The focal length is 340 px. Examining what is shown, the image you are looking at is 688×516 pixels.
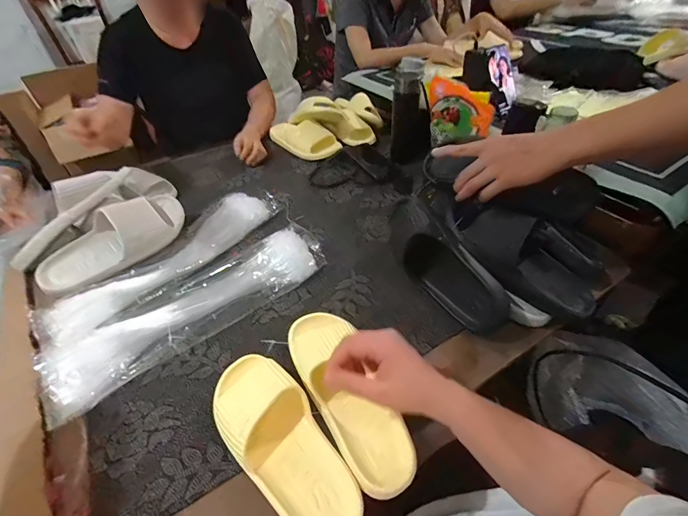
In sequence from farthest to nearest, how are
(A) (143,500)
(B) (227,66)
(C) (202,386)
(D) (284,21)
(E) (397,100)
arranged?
(D) (284,21) → (B) (227,66) → (E) (397,100) → (C) (202,386) → (A) (143,500)

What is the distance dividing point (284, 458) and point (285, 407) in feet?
0.173

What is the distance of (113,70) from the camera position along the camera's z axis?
3.222 ft

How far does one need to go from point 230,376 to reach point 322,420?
0.452ft

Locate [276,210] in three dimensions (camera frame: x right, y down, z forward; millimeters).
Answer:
(-150, -105, 761)

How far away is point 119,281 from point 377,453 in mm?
535

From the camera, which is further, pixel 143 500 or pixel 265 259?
pixel 265 259

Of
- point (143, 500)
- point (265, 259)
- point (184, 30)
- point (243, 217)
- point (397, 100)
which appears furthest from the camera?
point (184, 30)

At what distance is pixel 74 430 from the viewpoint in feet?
1.449

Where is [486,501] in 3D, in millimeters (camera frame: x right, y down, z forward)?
(201, 344, 483)

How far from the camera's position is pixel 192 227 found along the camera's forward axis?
0.719 metres

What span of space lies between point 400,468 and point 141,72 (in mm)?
1184

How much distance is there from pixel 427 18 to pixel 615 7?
955mm

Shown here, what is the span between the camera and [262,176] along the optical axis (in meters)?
0.904

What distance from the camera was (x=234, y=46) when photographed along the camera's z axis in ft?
3.430

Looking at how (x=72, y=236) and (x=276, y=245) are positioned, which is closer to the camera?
(x=276, y=245)

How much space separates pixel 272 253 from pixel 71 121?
46.9 cm

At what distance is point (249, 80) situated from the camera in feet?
3.678

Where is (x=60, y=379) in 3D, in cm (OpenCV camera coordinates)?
(-38.7, 16.6, 46.6)

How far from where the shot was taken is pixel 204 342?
0.530 m

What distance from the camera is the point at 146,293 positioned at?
60.7 cm

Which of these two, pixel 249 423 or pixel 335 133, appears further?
pixel 335 133

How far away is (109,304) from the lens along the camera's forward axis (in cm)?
57.1
